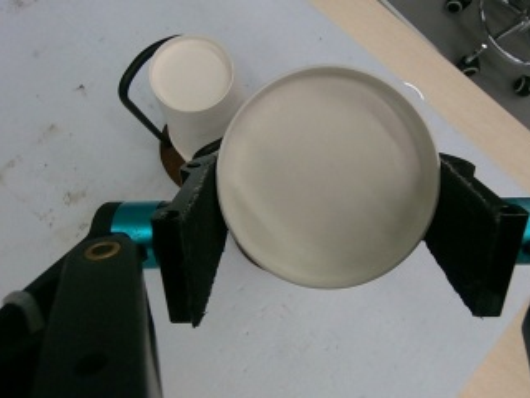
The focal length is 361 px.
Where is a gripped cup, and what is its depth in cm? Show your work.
Pixel: (328, 176)
Endpoints: (327, 65), (327, 287)
Size in the image = 287 - 65 = 222 px
Actual size ~ 5.8 cm
Depth = focal length * actual size / size in the image = 361 * 5.8 / 222 = 9.4 cm
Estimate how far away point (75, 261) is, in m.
0.067
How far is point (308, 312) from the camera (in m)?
0.352
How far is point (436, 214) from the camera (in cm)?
10.1
